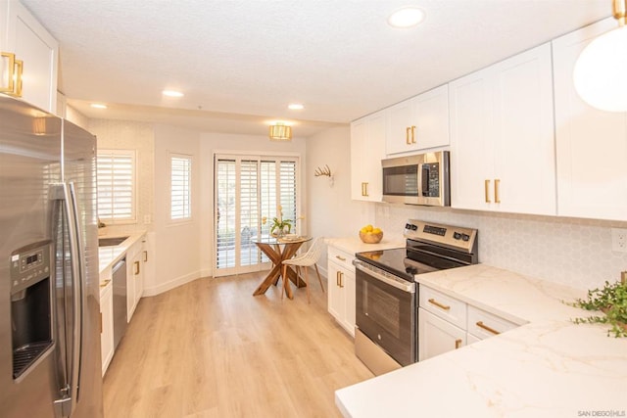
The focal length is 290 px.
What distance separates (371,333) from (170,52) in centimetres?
242

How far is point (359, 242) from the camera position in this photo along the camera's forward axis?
10.2 ft

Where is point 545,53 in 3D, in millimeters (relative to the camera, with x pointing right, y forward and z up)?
(1221, 1507, 821)

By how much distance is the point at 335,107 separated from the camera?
2.71 meters

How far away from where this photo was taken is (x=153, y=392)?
2135 mm

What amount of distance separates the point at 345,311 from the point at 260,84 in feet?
7.28

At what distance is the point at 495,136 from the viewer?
5.80 feet

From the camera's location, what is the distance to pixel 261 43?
4.94ft

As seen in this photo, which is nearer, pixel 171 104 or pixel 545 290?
pixel 545 290

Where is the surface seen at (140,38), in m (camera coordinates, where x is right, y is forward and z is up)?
(-0.88, 1.46, 0.87)

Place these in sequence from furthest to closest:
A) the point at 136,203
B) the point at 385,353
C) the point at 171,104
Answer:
1. the point at 136,203
2. the point at 171,104
3. the point at 385,353

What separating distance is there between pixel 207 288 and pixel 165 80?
323 centimetres

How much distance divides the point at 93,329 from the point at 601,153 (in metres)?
2.51

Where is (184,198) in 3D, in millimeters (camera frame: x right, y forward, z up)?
(-2043, 4535, 171)

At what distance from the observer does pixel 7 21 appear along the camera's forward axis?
1.06 metres

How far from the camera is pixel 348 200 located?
13.7 feet

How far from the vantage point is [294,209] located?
17.9ft

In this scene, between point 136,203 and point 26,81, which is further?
point 136,203

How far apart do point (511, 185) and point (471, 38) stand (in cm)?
85

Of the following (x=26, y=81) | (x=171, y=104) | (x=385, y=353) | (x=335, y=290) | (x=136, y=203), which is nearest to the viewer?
(x=26, y=81)

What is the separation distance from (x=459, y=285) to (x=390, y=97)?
158 centimetres

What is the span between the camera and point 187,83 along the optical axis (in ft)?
6.83

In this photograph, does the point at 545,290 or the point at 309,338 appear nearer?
the point at 545,290
